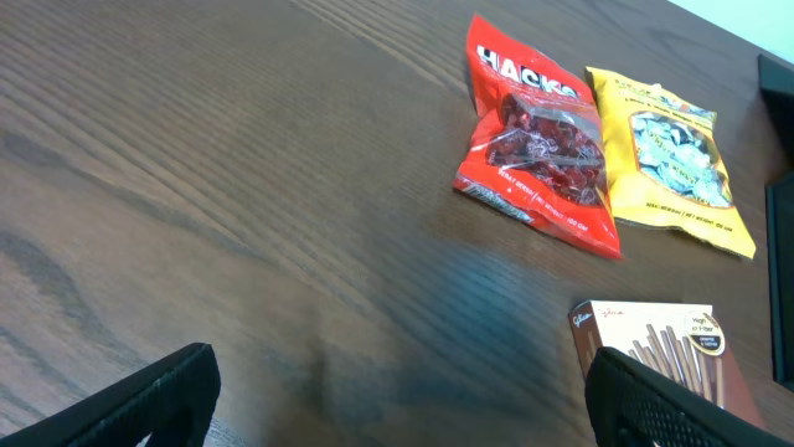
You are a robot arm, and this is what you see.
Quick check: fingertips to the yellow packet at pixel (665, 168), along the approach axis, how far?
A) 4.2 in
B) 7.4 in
B
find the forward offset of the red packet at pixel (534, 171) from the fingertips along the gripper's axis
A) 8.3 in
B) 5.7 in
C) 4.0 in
B
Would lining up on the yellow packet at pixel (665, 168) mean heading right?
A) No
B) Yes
B
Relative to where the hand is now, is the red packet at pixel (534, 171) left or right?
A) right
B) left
A
